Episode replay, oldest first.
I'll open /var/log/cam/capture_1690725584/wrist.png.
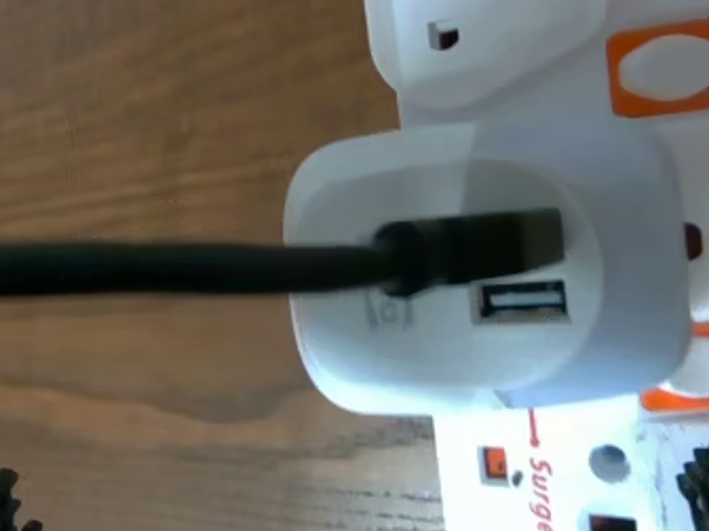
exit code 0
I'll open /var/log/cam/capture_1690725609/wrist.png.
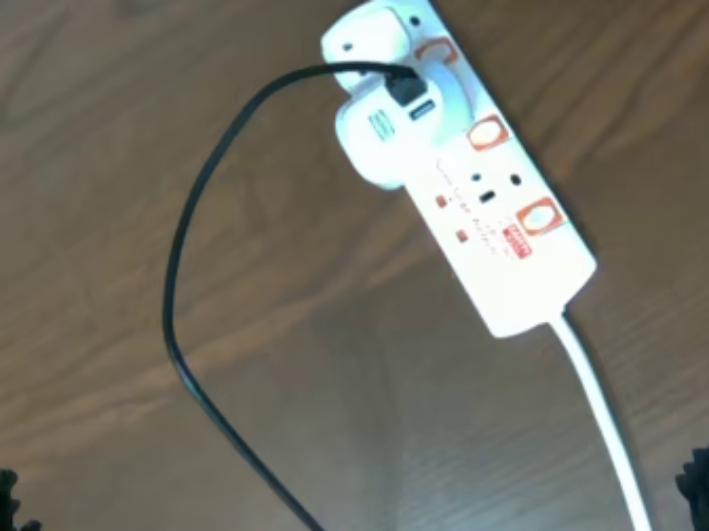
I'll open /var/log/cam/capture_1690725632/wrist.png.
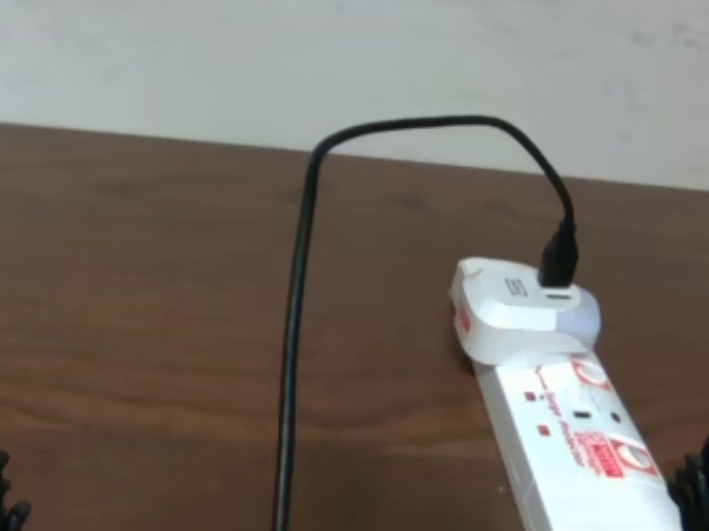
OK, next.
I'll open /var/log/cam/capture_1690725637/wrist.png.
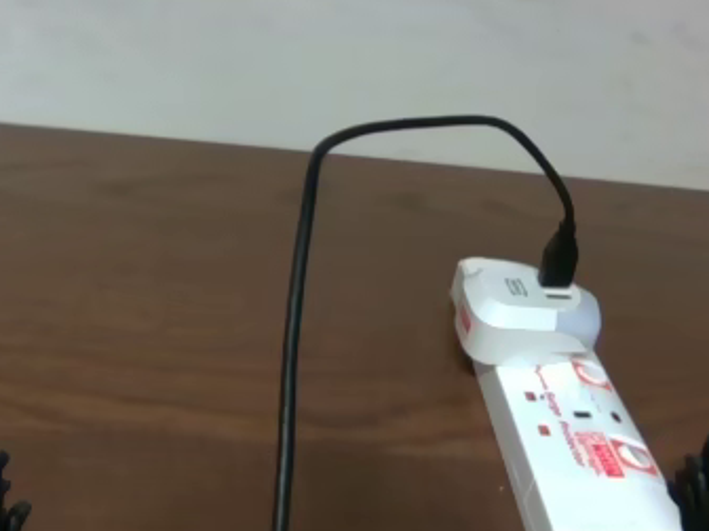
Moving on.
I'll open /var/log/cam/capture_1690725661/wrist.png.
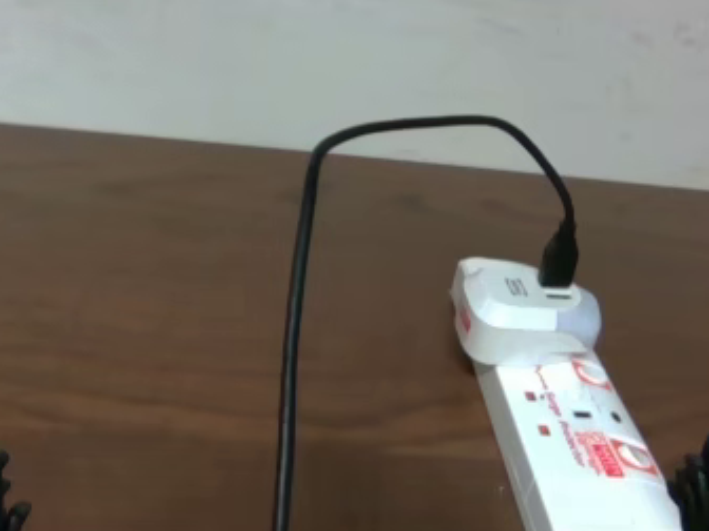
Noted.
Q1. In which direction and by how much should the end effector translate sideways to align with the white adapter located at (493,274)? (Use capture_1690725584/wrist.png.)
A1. Right: 1.9 centimeters.

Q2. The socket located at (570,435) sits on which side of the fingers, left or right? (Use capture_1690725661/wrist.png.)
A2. Right.

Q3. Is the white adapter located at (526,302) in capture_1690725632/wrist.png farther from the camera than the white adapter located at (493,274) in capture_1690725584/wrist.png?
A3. Yes.

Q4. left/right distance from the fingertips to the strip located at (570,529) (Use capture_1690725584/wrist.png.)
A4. Right: 4.8 centimeters.

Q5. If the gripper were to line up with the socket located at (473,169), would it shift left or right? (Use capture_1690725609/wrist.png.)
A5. Right.

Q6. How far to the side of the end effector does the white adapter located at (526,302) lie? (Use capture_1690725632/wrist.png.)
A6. Right: 9.5 centimeters.

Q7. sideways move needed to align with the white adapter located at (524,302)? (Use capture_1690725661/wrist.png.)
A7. Right: 9.5 centimeters.

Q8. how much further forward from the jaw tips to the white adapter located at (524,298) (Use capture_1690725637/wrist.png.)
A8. 22.9 centimeters.

